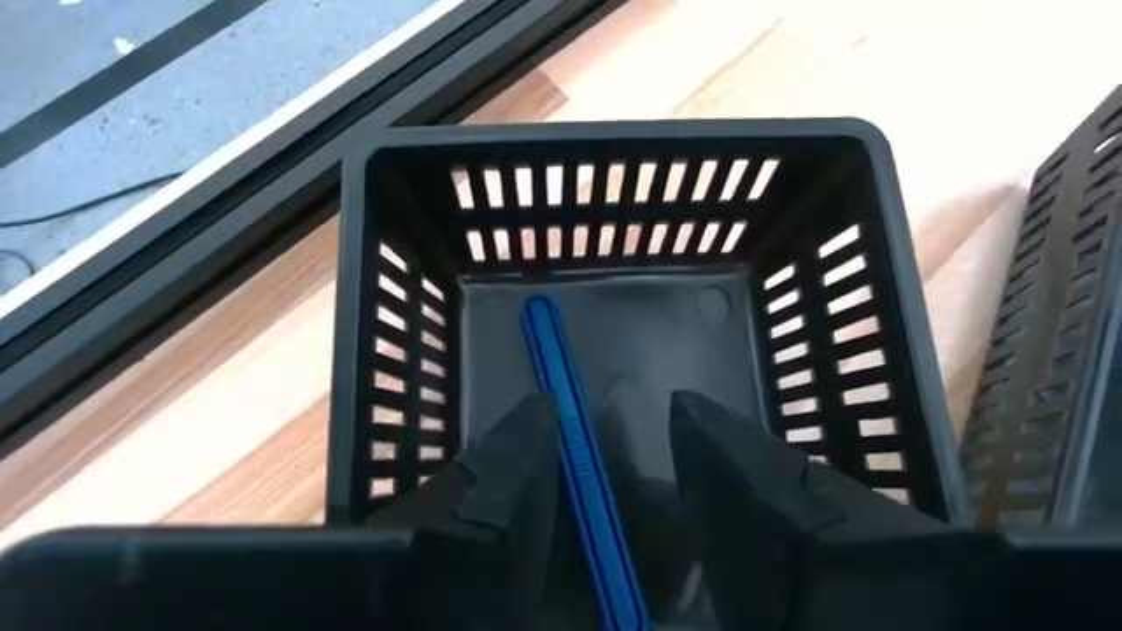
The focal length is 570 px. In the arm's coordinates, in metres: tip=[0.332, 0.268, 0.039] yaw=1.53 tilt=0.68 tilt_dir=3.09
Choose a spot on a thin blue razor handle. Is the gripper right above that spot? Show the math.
Thin blue razor handle: pixel (572, 421)
Spot straight below the gripper: (605, 441)
Error right in the picture ≈ -0.008 m
Error up in the picture ≈ 0.005 m
Picture right, in the arm's axes = (cos(yaw), sin(yaw)) = (cos(1.53), sin(1.53)) = (0.041, 0.999)
Picture up, in the arm's axes = (-sin(yaw), cos(yaw)) = (-0.999, 0.041)
Move = error right · picture right + error up · picture up = -0.008 · (0.041, 0.999) + 0.005 · (-0.999, 0.041) = (-0.005, -0.008) m
Target = tip + move = (0.332, 0.268) + (-0.005, -0.008) = (0.327, 0.260) m
Length of the move = √((-0.005)² + (-0.008)²) = 0.009 m
Lined up (within 0.02 m)? 0.009 < 0.02, so yes
